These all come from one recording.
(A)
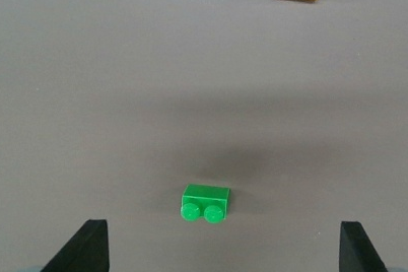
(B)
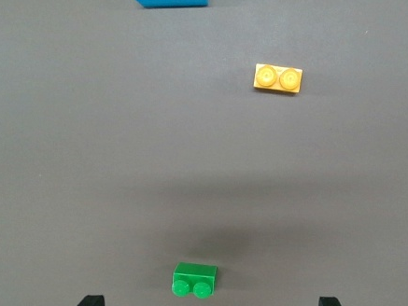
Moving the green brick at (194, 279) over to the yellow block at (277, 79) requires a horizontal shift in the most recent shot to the right.
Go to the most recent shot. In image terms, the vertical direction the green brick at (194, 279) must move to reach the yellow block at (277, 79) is up.
